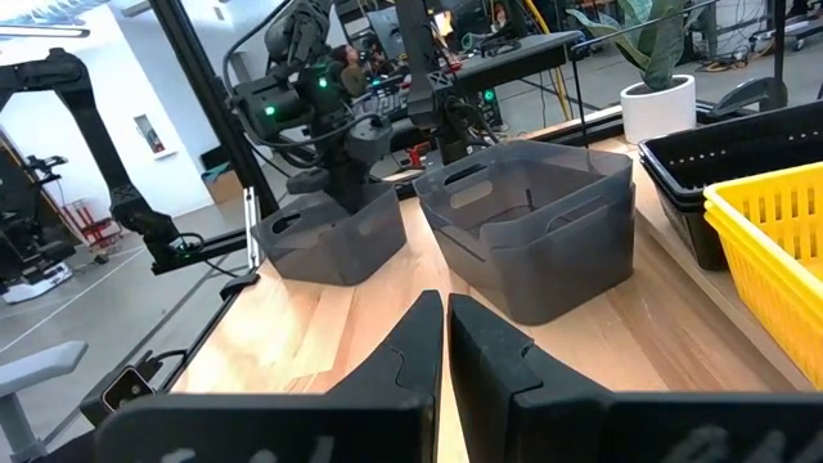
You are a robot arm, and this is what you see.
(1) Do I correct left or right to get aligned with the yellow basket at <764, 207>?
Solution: right
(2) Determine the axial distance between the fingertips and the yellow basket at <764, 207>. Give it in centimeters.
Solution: about 12.4 cm
